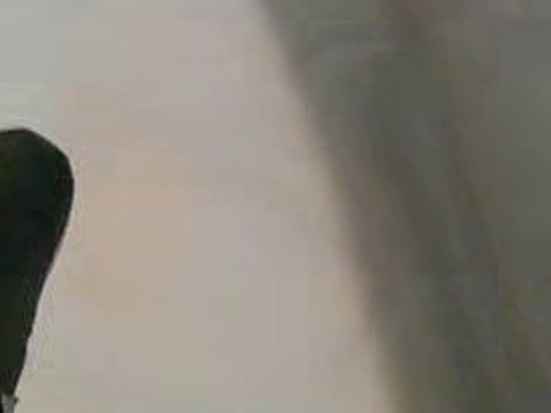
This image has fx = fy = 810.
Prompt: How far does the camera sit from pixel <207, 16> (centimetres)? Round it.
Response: 34

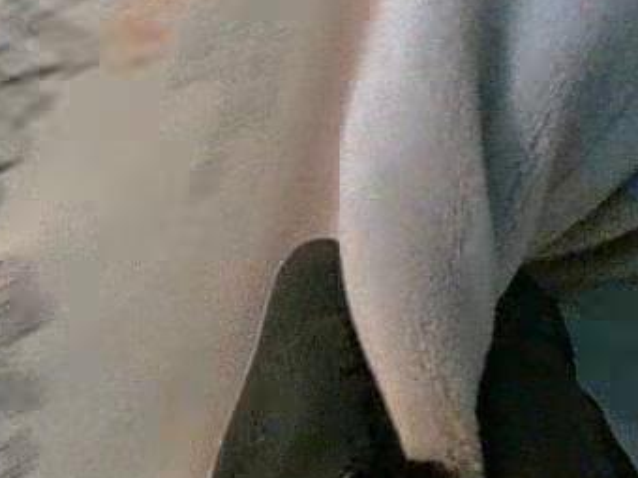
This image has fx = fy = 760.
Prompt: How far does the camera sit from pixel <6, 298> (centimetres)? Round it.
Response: 48

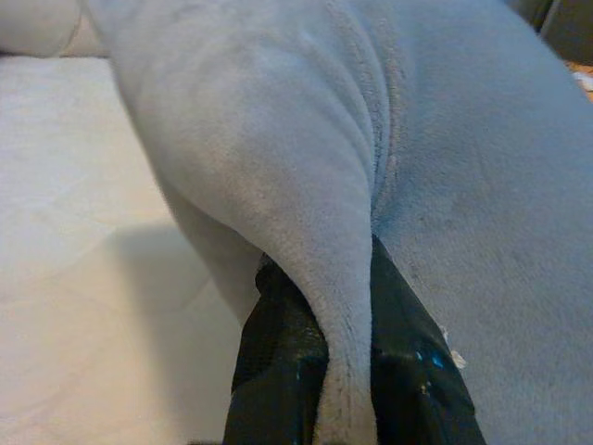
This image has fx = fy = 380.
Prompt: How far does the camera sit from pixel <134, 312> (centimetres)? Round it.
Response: 30

